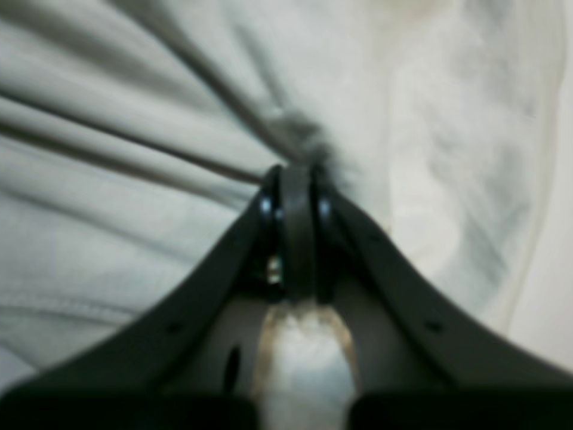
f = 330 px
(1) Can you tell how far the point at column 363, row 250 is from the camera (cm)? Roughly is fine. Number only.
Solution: 8
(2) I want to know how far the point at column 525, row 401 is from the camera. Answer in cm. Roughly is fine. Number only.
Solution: 4
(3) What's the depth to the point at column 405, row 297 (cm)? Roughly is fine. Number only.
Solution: 6
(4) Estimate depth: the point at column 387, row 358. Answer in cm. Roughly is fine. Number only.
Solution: 6
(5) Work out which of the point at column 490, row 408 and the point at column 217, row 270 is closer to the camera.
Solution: point at column 490, row 408
